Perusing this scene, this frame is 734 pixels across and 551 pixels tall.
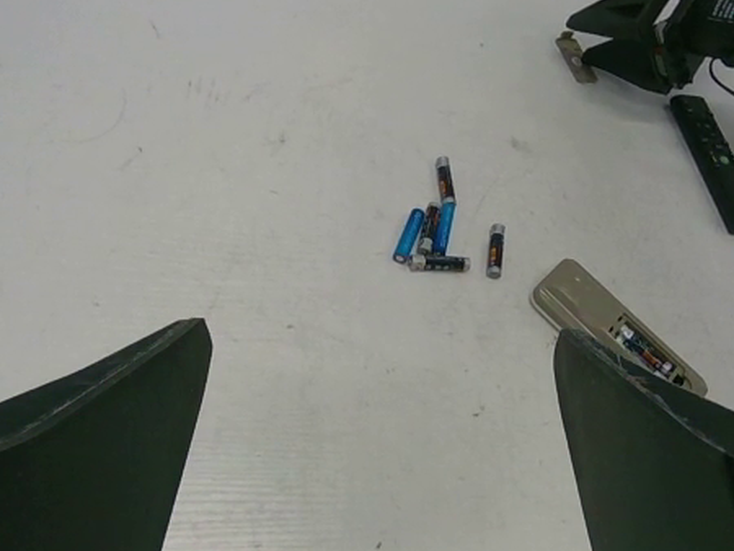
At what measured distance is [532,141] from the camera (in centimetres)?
52.3

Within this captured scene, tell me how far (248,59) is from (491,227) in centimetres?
22.4

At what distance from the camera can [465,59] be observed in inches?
21.78

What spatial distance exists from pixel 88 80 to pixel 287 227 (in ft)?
0.569

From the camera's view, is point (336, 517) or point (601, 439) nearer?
point (601, 439)

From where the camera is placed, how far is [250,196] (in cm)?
43.0

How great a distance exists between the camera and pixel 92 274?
1.240ft

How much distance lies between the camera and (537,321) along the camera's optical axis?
435 mm

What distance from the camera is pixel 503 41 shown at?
577 mm

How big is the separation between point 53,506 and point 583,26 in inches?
22.62

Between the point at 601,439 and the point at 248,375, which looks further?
the point at 248,375

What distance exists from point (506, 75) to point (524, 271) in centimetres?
20.0

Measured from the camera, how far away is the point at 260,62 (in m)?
0.492

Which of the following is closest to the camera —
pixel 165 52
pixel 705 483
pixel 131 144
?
pixel 705 483

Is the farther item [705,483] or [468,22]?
[468,22]

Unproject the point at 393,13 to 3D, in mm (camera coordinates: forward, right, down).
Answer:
(559, 24, -231)

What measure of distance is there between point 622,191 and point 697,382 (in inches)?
6.82

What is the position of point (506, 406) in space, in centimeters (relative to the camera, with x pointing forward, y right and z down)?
(39.9, 8.8, 8.2)

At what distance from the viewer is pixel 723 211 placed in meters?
0.531

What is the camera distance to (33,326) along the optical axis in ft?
1.166

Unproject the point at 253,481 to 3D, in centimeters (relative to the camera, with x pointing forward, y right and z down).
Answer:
(34.3, -6.0, 10.9)

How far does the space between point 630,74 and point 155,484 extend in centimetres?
56.2

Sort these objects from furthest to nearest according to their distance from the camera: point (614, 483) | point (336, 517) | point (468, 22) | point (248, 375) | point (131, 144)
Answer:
1. point (468, 22)
2. point (131, 144)
3. point (248, 375)
4. point (336, 517)
5. point (614, 483)
